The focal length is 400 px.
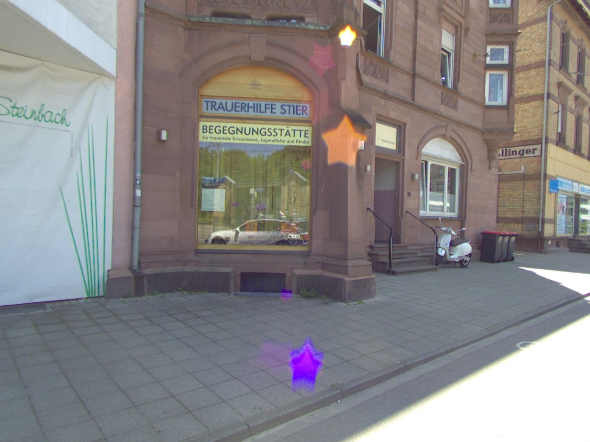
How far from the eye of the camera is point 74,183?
5920 millimetres

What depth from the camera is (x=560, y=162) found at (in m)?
20.5

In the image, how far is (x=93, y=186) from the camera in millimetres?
6099

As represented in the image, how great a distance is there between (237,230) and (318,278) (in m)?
1.89

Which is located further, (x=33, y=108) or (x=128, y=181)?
(x=128, y=181)

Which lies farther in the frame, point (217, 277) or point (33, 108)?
point (217, 277)

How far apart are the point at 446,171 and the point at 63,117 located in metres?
11.4

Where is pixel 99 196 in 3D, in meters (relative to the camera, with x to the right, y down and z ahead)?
(-2.99, -0.35, 6.15)

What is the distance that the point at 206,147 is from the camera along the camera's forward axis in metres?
7.74

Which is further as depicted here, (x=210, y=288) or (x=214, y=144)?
(x=214, y=144)

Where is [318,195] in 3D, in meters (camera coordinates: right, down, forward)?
(0.41, -0.45, 7.30)

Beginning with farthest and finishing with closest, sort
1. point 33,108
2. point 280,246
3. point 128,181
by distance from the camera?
point 280,246 > point 128,181 > point 33,108

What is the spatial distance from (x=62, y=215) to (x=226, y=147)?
312cm

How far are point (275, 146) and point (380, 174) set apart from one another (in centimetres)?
509

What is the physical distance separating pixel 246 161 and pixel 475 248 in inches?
384

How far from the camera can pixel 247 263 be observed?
278 inches

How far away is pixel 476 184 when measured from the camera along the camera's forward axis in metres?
14.3

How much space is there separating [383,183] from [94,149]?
8.11m

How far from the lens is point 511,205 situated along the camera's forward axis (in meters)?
20.8

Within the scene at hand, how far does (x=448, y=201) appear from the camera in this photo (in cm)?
1368

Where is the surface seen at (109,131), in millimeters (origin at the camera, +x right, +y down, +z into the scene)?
(-2846, -1325, 6188)

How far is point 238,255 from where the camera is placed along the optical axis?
7.25m

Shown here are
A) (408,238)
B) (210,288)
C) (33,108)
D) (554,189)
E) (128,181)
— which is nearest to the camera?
(33,108)
